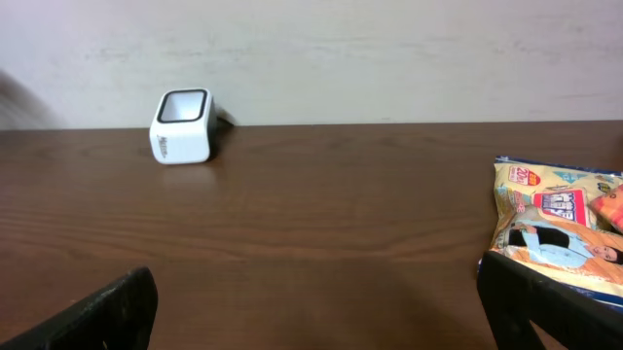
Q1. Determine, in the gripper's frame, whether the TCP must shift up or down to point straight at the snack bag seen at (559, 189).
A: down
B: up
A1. A

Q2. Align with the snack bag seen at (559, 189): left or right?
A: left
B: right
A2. B

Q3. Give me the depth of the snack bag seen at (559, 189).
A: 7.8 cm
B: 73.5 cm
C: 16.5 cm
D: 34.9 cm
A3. D

